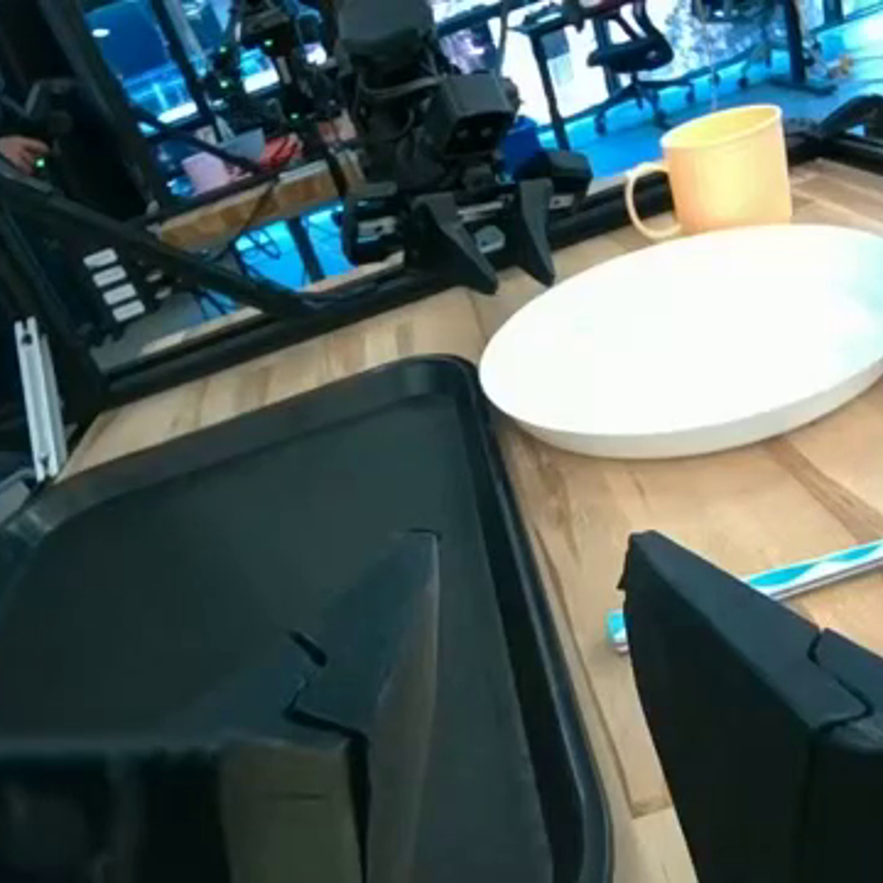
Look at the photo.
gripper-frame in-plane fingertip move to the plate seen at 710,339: 13.6 centimetres right, 6.0 centimetres down.
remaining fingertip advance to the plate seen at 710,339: 39.3 centimetres.
